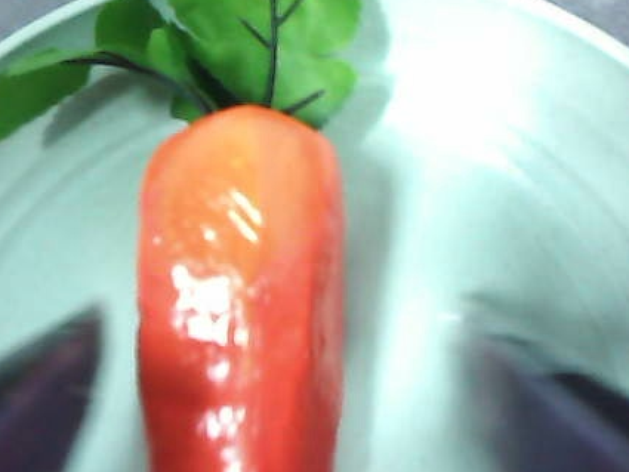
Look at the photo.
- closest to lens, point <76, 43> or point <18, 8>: point <76, 43>
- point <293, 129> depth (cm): 11.8
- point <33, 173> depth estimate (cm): 16.0
